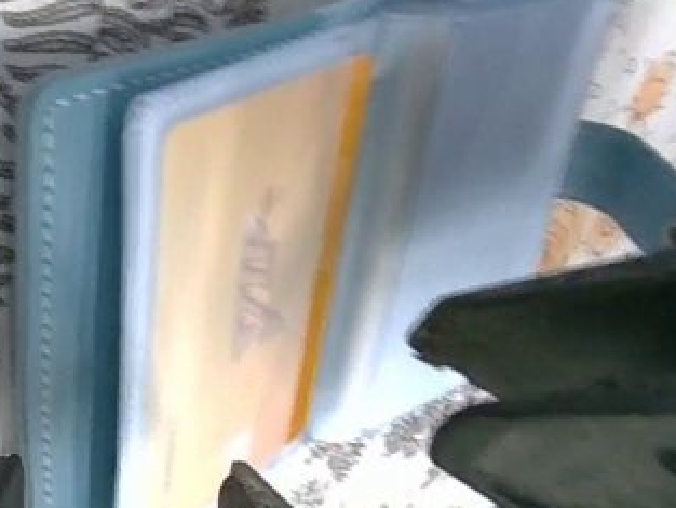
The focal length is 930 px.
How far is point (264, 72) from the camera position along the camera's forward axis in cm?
14.5

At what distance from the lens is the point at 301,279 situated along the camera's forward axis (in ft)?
0.58

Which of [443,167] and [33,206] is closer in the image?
[33,206]

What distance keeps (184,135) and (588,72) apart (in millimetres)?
115

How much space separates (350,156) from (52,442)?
72 mm

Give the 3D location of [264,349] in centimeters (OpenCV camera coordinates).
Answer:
(-1.4, 1.8, 17.6)

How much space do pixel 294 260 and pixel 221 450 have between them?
0.132 feet

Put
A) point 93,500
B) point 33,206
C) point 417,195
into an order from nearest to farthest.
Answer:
1. point 33,206
2. point 93,500
3. point 417,195

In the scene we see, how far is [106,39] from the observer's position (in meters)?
0.14

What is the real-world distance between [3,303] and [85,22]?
4.4 cm

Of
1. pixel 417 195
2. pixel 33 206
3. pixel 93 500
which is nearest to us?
pixel 33 206

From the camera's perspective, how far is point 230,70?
13.9 cm

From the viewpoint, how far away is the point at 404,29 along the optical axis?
0.557 feet

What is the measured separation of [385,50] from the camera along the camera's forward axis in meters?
0.17

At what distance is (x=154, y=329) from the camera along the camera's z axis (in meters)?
0.14

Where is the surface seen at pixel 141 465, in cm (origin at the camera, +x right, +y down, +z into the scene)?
(-3.4, 3.7, 15.6)

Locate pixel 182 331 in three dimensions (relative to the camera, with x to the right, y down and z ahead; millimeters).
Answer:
(-26, 13, 151)

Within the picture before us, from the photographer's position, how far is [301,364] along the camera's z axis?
191mm

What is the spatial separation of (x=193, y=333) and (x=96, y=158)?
0.127 ft

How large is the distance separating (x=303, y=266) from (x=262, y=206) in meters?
0.02

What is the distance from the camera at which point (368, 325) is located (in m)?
0.20

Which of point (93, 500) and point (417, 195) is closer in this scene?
point (93, 500)
